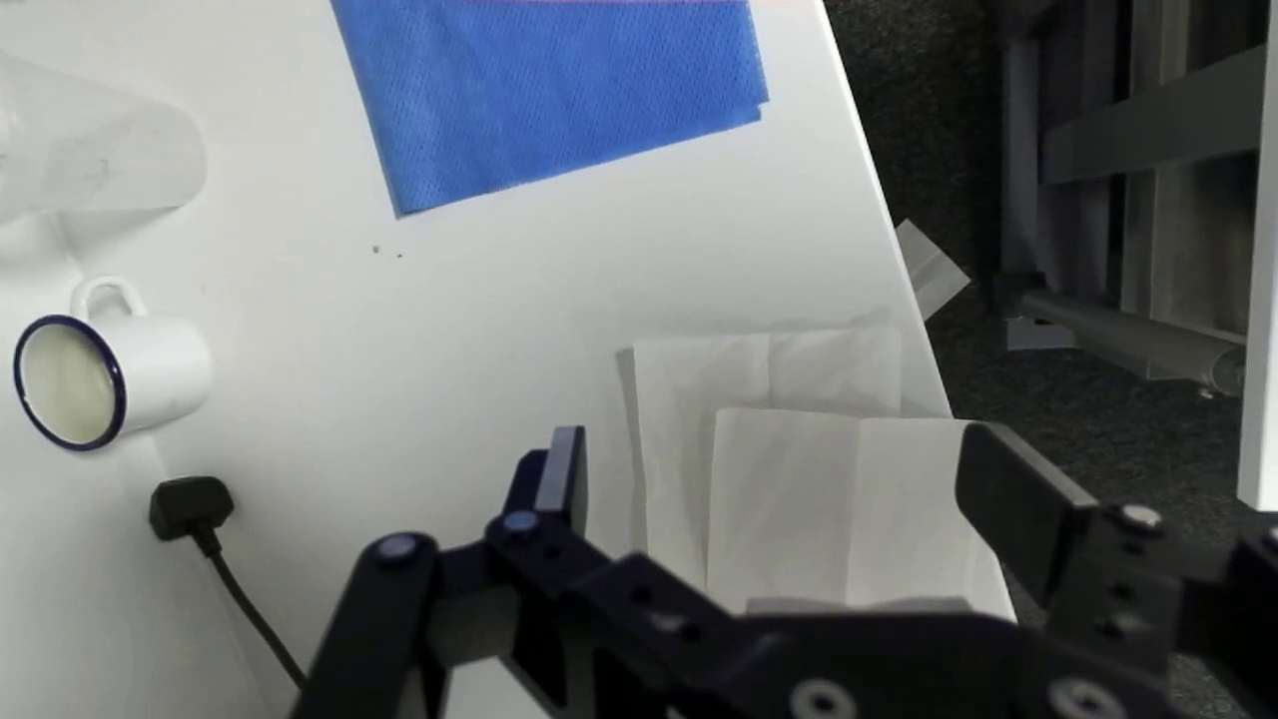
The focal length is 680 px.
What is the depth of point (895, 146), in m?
1.154
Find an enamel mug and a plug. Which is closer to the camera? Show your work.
Enamel mug: pixel (113, 372), depth ≈ 43.8 cm
Plug: pixel (193, 505), depth ≈ 50.0 cm
Compare the depths: 43.8 < 50.0
Closer: enamel mug
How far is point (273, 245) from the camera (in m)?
0.479
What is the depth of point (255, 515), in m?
0.529
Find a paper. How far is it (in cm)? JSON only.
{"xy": [827, 370], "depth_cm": 39.9}
